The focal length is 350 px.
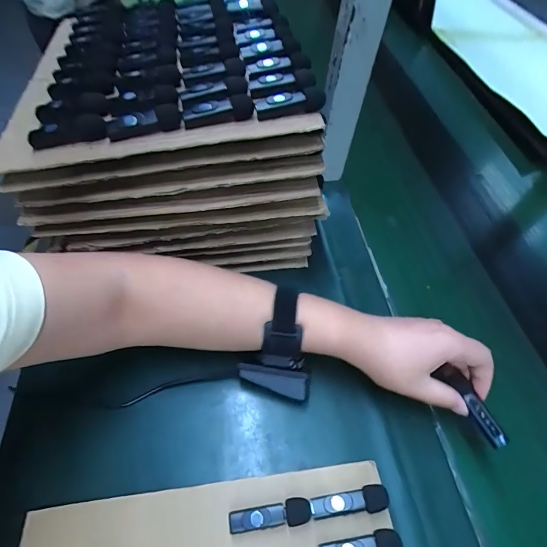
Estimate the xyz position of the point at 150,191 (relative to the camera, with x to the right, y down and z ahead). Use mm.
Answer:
(-118, -78, 332)

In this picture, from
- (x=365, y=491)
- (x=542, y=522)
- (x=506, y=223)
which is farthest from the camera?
(x=506, y=223)

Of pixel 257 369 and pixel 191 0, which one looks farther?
pixel 191 0

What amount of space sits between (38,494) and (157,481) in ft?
0.322

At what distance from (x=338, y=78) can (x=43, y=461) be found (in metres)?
0.486

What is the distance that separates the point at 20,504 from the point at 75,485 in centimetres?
4.2

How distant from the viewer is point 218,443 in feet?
1.054

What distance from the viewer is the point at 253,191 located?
0.348m

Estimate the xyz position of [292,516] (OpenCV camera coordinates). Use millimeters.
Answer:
(16, 199, 284)

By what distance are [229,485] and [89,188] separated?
0.973ft

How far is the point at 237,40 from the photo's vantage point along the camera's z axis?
0.395 meters

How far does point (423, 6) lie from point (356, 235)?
71.1 cm

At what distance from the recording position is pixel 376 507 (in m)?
0.289

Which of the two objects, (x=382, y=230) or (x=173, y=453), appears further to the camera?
(x=382, y=230)

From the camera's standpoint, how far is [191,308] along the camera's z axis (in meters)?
0.287

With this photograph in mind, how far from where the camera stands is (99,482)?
0.993 ft

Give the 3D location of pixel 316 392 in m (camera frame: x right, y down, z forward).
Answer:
(0.043, 0.120, 0.348)

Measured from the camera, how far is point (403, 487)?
1.021 feet

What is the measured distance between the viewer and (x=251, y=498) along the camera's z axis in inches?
12.04

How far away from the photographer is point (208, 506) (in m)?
0.304

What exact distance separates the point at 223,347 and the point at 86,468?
15.9cm

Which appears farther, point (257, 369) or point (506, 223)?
point (506, 223)

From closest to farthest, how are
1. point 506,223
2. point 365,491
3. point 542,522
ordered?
1. point 365,491
2. point 542,522
3. point 506,223
